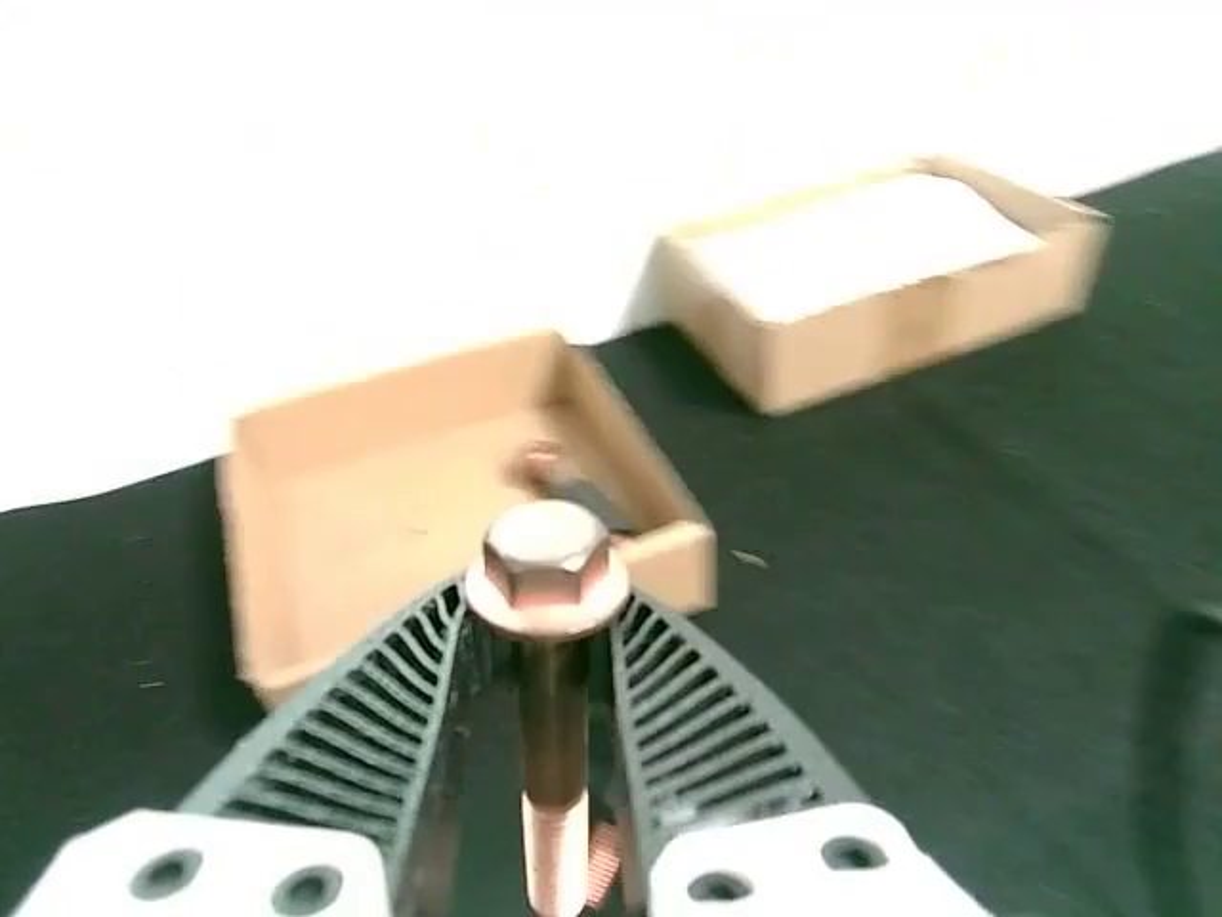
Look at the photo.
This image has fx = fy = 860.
Hey, which is nearer the camera, the cardboard box located at column 787, row 363 or the copper bolt located at column 548, row 577?
Answer: The copper bolt
Could you tell me how long the cardboard box located at column 787, row 363 is in the real world in cm? Roughly is fine.
Answer: 20 cm
